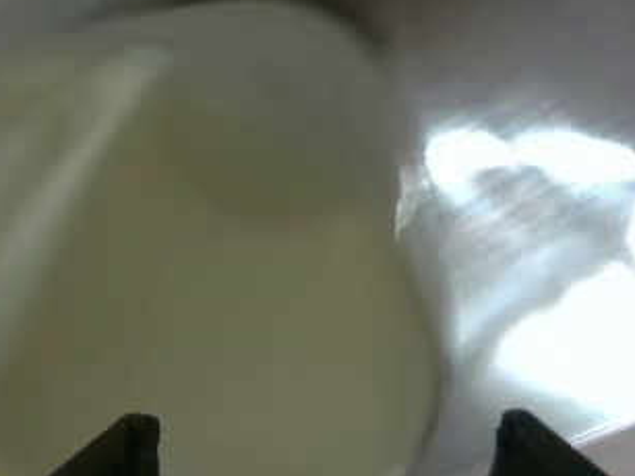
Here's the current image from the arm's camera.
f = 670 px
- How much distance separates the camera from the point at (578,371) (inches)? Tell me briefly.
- Somewhere near 7.3 inches.
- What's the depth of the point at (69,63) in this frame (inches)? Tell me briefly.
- The point at (69,63) sits about 6.1 inches away.
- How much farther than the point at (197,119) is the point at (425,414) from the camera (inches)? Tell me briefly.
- Roughly 1.6 inches farther from the camera.
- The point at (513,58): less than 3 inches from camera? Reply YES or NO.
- NO
